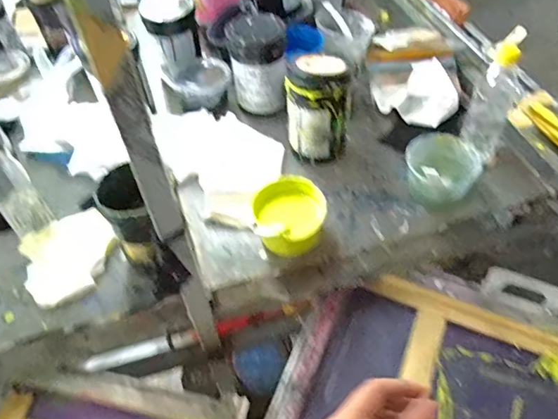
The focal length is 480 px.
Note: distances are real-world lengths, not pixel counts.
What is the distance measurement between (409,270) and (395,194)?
13.3 cm

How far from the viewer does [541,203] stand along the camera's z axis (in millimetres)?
849

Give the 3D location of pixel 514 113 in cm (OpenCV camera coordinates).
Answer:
(47.2, -19.3, 95.4)

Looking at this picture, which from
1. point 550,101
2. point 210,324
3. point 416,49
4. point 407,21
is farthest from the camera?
point 407,21

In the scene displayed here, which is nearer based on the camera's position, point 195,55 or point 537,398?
point 537,398

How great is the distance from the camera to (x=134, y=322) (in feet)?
2.420

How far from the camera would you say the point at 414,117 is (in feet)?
3.060

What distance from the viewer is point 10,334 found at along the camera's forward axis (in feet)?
2.256

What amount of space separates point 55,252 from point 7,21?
618 millimetres

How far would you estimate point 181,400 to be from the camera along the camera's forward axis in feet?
2.381

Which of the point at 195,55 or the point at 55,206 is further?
the point at 195,55

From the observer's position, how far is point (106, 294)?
0.730 m

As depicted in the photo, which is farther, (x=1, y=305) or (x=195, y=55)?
(x=195, y=55)

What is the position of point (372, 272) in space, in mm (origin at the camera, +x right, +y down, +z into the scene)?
(160, 108, 815)

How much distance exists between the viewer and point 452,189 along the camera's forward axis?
2.468 ft

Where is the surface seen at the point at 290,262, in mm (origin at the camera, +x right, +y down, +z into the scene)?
(19, 85, 766)

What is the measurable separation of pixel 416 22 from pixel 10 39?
987 mm

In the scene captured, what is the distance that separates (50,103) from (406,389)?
0.856m

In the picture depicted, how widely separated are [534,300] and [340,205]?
1.150ft

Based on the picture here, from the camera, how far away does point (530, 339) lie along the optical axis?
776 mm

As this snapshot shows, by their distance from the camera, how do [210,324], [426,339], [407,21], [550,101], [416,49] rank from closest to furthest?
[210,324], [426,339], [550,101], [416,49], [407,21]

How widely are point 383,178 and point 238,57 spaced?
35.2 centimetres

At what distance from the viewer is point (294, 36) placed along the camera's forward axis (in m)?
1.077
